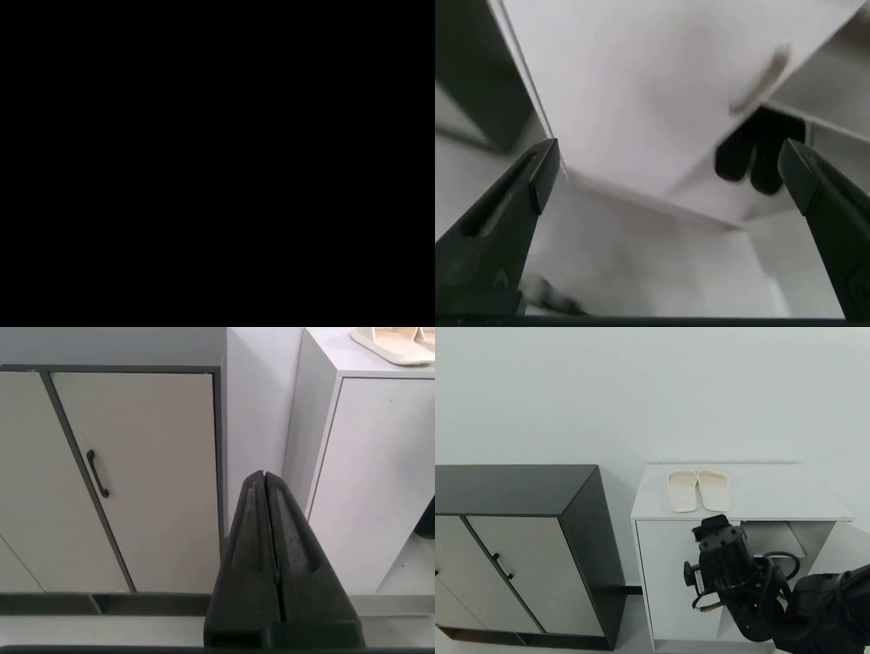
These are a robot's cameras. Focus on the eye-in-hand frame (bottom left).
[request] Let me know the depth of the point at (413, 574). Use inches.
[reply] It's roughly 32 in from the lens.
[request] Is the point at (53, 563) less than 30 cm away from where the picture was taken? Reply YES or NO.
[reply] NO.
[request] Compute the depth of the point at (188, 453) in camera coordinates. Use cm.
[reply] The depth is 52 cm.
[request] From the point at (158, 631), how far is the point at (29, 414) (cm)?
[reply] ~66 cm
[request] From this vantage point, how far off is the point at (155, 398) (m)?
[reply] Roughly 0.46 m.
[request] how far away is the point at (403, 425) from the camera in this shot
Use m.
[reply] Estimated at 0.46 m.
